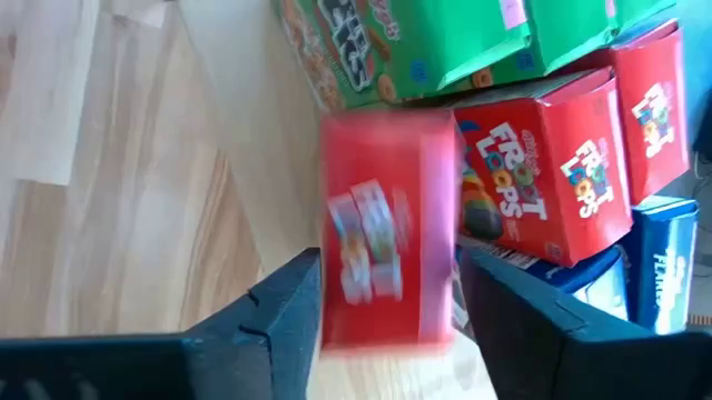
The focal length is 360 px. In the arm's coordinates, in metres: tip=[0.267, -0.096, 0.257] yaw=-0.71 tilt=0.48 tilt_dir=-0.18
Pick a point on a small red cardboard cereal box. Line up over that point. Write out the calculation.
Small red cardboard cereal box: at (387, 228)
Spot straight below the gripper: (397, 261)
Gap right in the picture ≈ -0.006 m
Gap up in the picture ≈ 0.012 m
Picture right, in the arm's axes = (cos(yaw), sin(yaw)) = (cos(-0.71), sin(-0.71)) = (0.758, -0.652)
Picture up, in the arm's axes = (-sin(yaw), cos(yaw)) = (0.652, 0.758)
Move = gap right × picture right + gap up × picture up = -0.006 × (0.758, -0.652) + 0.012 × (0.652, 0.758) = (0.003, 0.013) m
Goal = tip + move = (0.267, -0.096) + (0.003, 0.013) = (0.270, -0.083) m
Length of the move = √(0.003² + 0.013²) = 0.013 m
Lined up before the move (within 0.02 m)? 0.013 < 0.02, so yes
